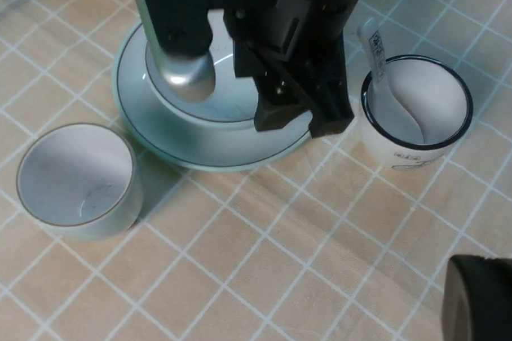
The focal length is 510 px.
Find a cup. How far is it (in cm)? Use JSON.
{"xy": [75, 181], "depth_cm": 37.2}
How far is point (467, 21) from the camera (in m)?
0.484
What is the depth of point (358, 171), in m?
0.412
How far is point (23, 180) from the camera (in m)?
0.317
